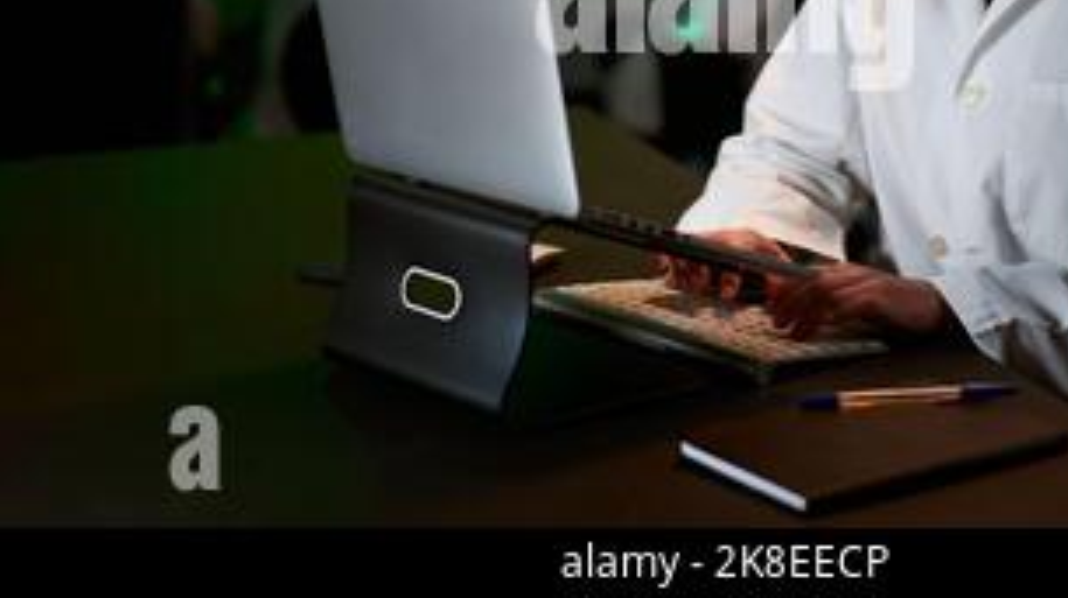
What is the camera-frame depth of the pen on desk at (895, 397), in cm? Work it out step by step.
Edge pixels: (799, 403), (1016, 389)
Real size parallel to the image plane ≈ 14.2 cm
Size in pixels = sqrt((1016 - 799)^2 + (403 - 389)^2) = 217 px
Focal length ≈ 2140 px
Depth = focal length * real size / size in pixels = 2140 * 14.2 / 217 = 140.0 cm
